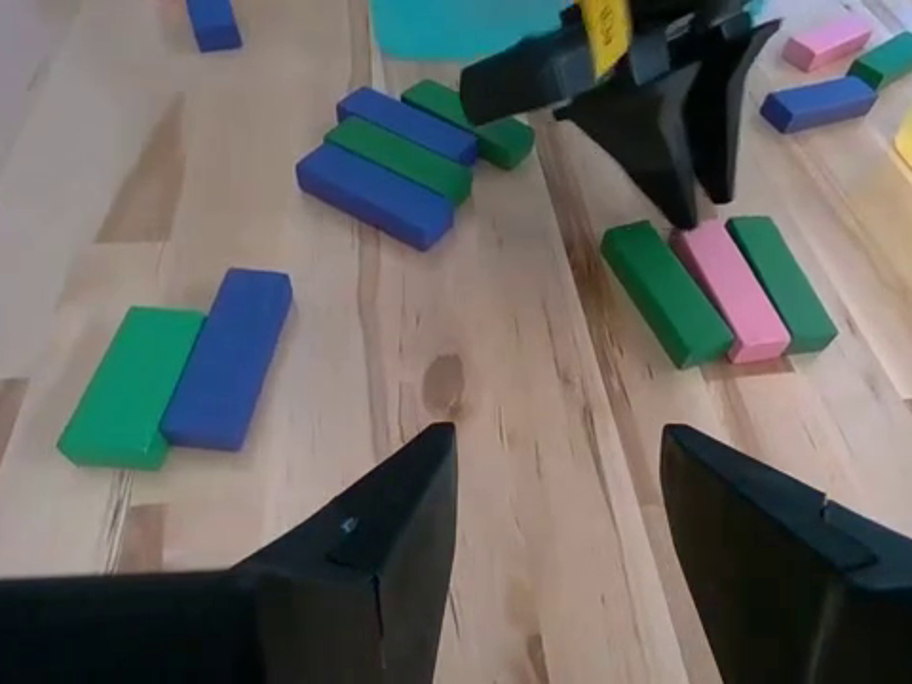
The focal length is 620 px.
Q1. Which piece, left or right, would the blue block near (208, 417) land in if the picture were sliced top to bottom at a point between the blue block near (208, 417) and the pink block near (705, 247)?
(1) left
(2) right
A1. 1

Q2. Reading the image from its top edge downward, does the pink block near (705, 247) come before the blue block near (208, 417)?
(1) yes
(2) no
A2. 1

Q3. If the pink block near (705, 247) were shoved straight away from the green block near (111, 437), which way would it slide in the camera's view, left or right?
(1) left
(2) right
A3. 2

